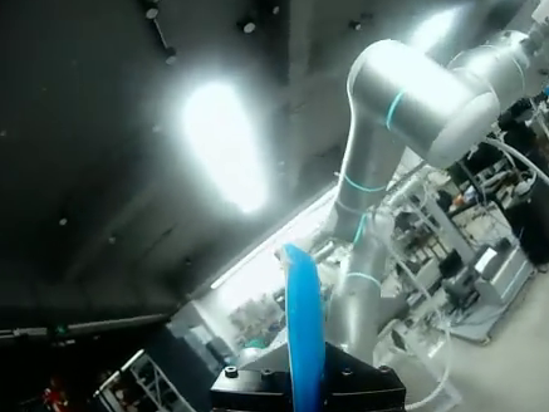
Prompt: Estimate the distance from the camera to the blue insole located at (x=304, y=315). (Unit: meters)
Response: 0.08

Prompt: How far does the camera sit from the point at (x=181, y=330)? (Unit: meters)
Response: 1.63

Prompt: Seen from the camera, which is farther off, the point at (x=142, y=181) or the point at (x=465, y=256)?
Response: point at (x=142, y=181)

Prompt: Would you say the point at (x=119, y=305) or the point at (x=322, y=75) is farther from the camera?
Response: point at (x=119, y=305)

Prompt: The point at (x=359, y=229): more than 0.2 metres from the lens or not? (Y/N)
Response: Y.

Prompt: Along the viewing direction, how far away is the point at (x=175, y=187)? (Unit: meters)
Response: 3.35

